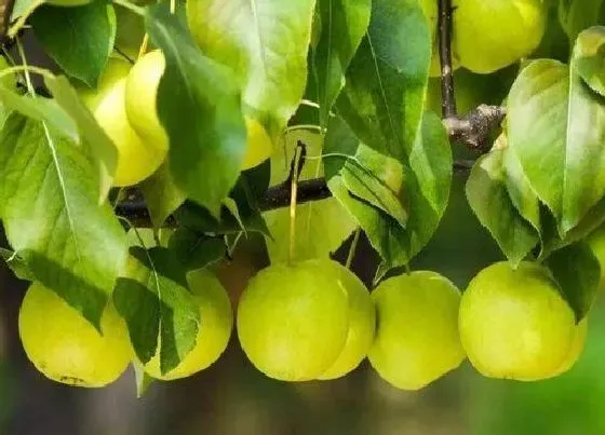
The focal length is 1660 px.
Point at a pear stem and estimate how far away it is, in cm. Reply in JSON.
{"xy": [293, 201], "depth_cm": 79.2}
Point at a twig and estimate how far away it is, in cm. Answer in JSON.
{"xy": [475, 126], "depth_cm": 81.7}
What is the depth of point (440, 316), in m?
0.837
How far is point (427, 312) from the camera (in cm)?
83.5
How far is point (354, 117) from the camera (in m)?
0.693
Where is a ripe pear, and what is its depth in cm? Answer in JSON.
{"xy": [294, 320], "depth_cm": 77.7}
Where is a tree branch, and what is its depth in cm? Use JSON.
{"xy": [265, 202], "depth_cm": 81.3}
